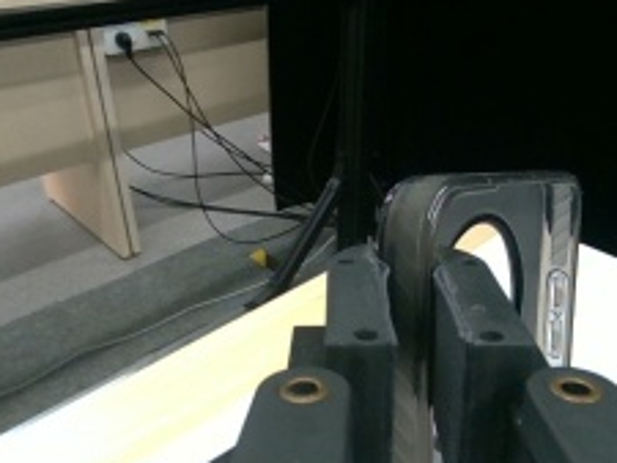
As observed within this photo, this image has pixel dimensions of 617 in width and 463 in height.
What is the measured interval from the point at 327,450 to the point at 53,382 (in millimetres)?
1484

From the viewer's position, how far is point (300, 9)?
1394 mm

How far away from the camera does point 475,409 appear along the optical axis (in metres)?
0.078

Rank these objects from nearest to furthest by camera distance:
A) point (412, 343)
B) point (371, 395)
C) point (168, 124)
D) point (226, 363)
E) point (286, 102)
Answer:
1. point (371, 395)
2. point (412, 343)
3. point (226, 363)
4. point (286, 102)
5. point (168, 124)

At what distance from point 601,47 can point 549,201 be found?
1.070 meters

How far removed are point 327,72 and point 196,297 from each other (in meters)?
0.693

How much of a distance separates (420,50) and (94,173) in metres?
0.970

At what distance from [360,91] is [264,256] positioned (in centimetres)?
58.0

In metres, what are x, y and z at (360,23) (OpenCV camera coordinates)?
(0.121, -0.473, 1.367)

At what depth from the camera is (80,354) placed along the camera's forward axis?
57.71 inches

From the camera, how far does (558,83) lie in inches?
43.83

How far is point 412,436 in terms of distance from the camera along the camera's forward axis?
0.342 feet

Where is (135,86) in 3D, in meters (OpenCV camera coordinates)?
(-0.448, -0.379, 1.609)

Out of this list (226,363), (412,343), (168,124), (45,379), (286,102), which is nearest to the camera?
(412,343)

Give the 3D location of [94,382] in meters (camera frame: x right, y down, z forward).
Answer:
(-0.488, 0.347, 1.389)

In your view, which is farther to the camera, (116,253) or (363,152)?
(116,253)

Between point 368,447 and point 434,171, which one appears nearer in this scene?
point 368,447

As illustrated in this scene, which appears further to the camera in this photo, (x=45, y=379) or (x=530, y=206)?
(x=45, y=379)

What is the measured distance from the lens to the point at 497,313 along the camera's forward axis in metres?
0.084

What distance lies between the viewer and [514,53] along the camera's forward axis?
1163 mm

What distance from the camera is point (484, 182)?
11.6cm

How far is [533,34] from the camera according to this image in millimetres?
1120

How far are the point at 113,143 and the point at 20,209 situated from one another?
668 mm
